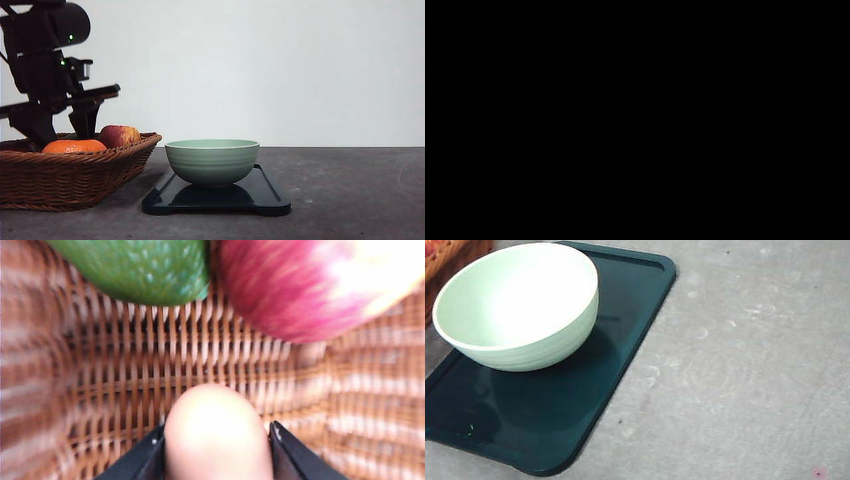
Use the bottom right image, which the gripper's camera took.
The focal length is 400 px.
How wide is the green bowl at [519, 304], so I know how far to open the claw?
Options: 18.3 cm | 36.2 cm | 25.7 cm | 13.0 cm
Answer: 13.0 cm
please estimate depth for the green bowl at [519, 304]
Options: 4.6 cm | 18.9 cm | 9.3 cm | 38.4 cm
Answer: 38.4 cm
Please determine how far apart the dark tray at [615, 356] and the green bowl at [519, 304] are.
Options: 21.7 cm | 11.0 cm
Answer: 11.0 cm
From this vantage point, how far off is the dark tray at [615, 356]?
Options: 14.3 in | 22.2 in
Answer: 14.3 in
